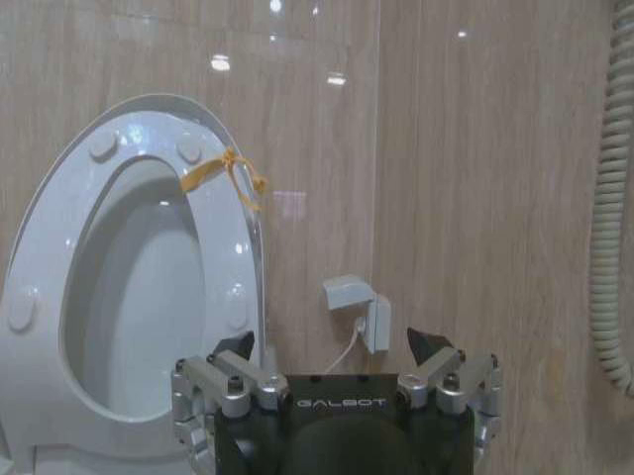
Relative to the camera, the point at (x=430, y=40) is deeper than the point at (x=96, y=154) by 113 millimeters.
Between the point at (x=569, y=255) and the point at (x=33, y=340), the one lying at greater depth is the point at (x=33, y=340).
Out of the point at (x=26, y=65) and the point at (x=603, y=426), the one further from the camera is the point at (x=26, y=65).
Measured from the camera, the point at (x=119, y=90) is 787 millimeters away.
